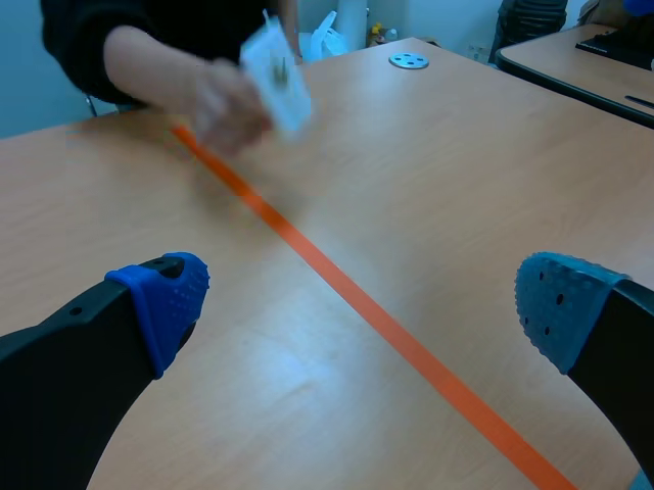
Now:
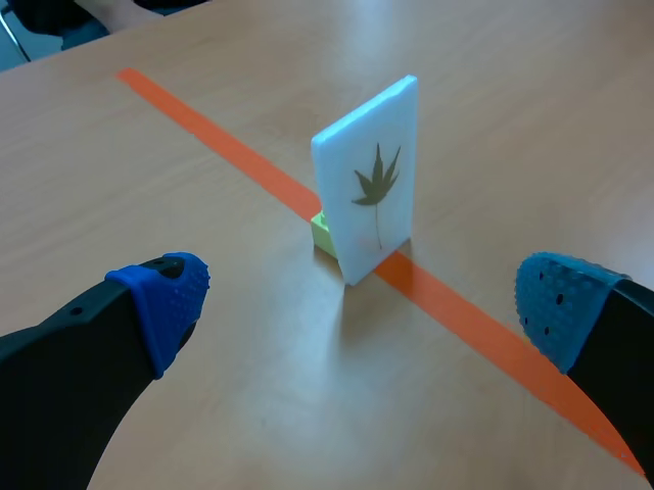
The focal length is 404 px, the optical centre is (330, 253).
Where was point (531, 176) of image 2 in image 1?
[420, 227]
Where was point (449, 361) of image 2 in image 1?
[344, 317]
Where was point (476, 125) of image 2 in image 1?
[397, 192]
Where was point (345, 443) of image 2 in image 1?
[283, 348]
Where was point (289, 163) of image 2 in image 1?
[276, 201]
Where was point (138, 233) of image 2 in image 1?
[179, 231]
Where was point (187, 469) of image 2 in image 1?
[200, 350]
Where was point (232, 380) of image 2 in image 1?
[228, 313]
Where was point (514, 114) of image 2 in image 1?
[422, 189]
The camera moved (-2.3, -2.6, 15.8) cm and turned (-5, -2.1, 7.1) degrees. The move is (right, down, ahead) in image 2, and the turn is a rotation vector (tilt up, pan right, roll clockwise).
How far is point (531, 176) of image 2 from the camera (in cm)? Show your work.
Same point in image 1: (420, 227)
Lens distortion: small
Without the rotation = (420, 227) rotated by (5, 2.1, -7.1) degrees = (431, 179)
Shift in x = 431 − 531 = -100 px
Pixels from centre = 431 − 330 = 101 px
Depth = (focal length × move right − pixels from centre × move ahead) ÷ shift = (404 × (-2.3) − 101 × 15.8) ÷ (-100) = (-929.2 − 1595.8) ÷ (-100) = -2525 ÷ (-100) = 25.2 cm
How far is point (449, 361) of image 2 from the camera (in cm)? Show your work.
Same point in image 1: (344, 317)
Lens distortion: small
Without the rotation = (344, 317) rotated by (5, 2.1, -7.1) degrees = (364, 278)
Shift in x = 364 − 449 = -85 px
Pixels from centre = 364 − 330 = 34 px
Depth = (focal length × move right − pixels from centre × move ahead) ÷ shift = (404 × (-2.3) − 34 × 15.8) ÷ (-85) = (-929.2 − 537.2) ÷ (-85) = -1466.4 ÷ (-85) = 17.3 cm
